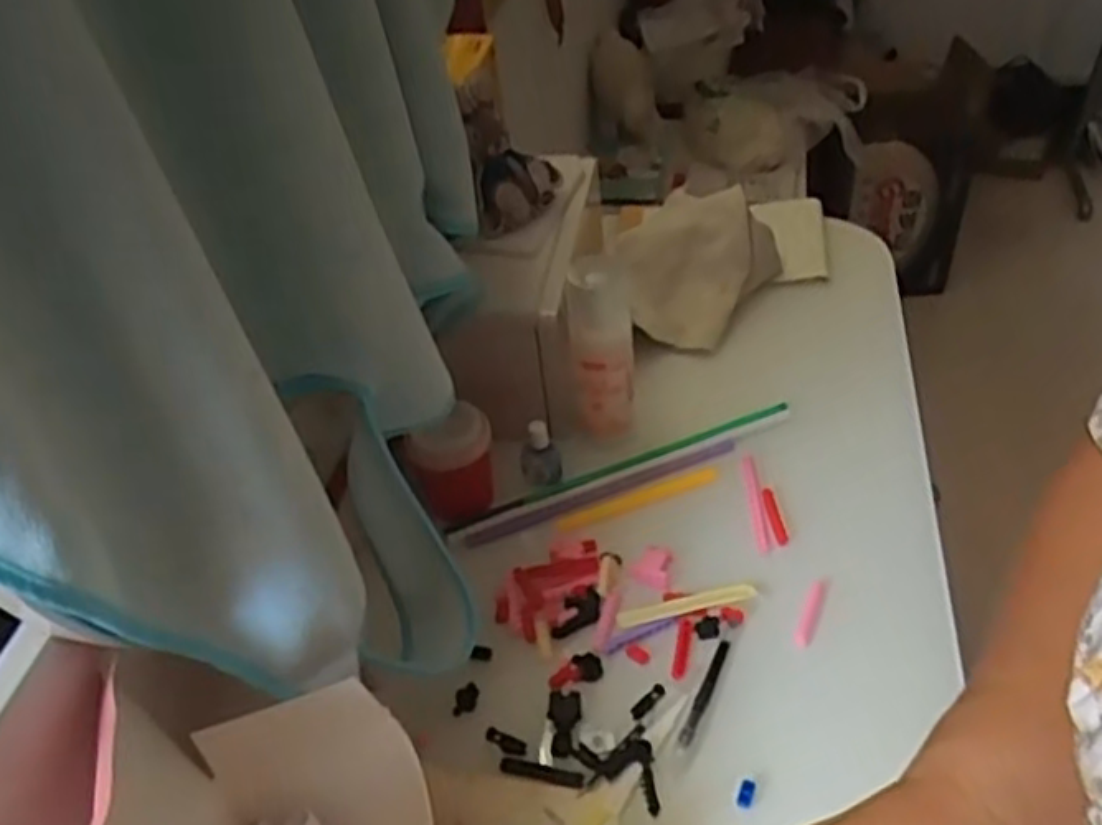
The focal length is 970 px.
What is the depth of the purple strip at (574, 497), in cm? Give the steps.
Edges: (453, 541), (735, 444)
Physical span ≈ 22.0 cm
Span in pixels = sqrt((735 - 453)^2 + (541 - 444)^2) = 298 px
Distance = focal length * physical span / span in pixels = 970 * 22.0 / 298 = 71.6 cm
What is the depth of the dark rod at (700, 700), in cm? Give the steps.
Edges: (727, 640), (681, 747)
Physical span ≈ 7.0 cm
Span in pixels = sqrt((727 - 681)^2 + (747 - 640)^2) = 116 px
Distance = focal length * physical span / span in pixels = 970 * 7.0 / 116 = 58.5 cm
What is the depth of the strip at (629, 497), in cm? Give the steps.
Edges: (557, 526), (717, 470)
Physical span ≈ 12.4 cm
Span in pixels = sqrt((717 - 557)^2 + (526 - 470)^2) = 170 px
Distance = focal length * physical span / span in pixels = 970 * 12.4 / 170 = 70.8 cm
